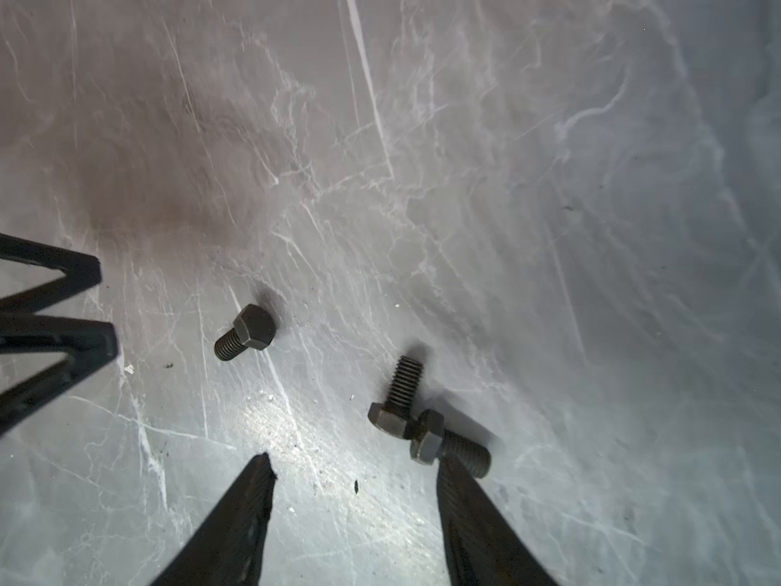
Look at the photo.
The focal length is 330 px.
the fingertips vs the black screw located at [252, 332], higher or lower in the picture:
lower
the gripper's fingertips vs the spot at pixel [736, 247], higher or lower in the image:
lower
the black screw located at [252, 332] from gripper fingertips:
10 centimeters
